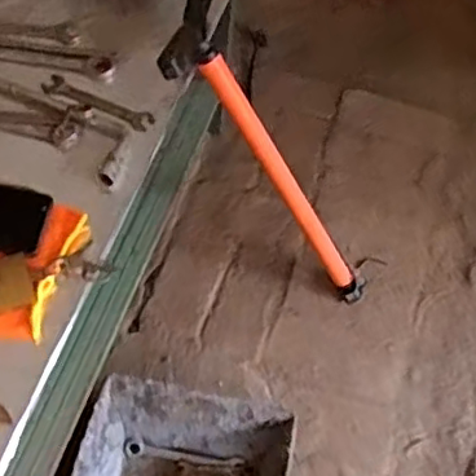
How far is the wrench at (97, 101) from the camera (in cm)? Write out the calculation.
Edges: (46, 83), (152, 125)
Physical span parallel to the image plane ≈ 14.9 cm
Span in the image = √((152 − 46)² + (125 − 83)²) = 114 px
Focal length ≈ 740 px
Distance from the camera = focal length × physical span / span in the image = 740 × 14.9 / 114 = 96.7 cm
